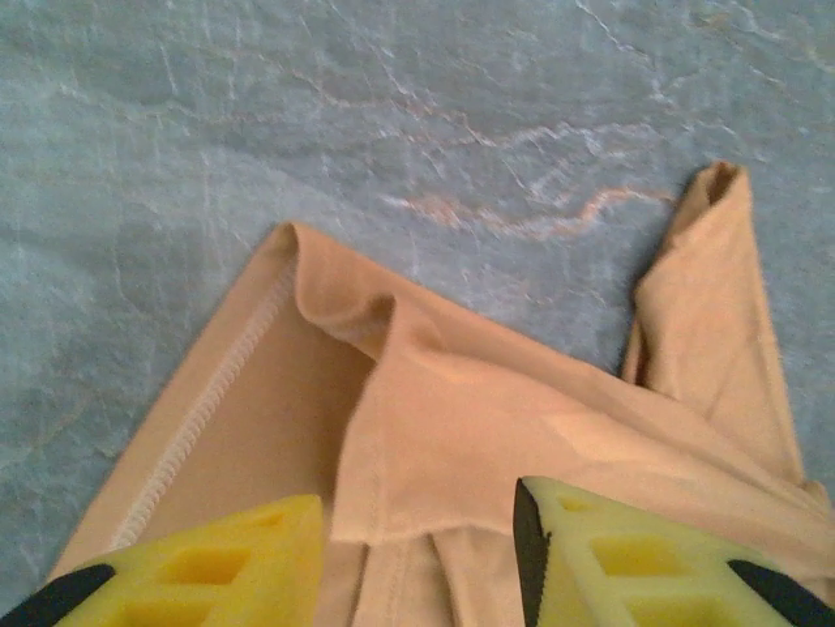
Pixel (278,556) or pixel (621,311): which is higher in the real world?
Pixel (278,556) is higher.
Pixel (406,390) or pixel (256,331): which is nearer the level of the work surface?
It's pixel (256,331).
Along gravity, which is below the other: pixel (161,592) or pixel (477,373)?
Pixel (477,373) is lower.
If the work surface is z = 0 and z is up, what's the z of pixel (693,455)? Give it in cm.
Its height is 2.1 cm.
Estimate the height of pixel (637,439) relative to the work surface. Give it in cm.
Its height is 2.3 cm.
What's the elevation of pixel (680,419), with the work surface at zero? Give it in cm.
It's 1.9 cm up.
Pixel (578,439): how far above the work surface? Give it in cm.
Its height is 2.3 cm.
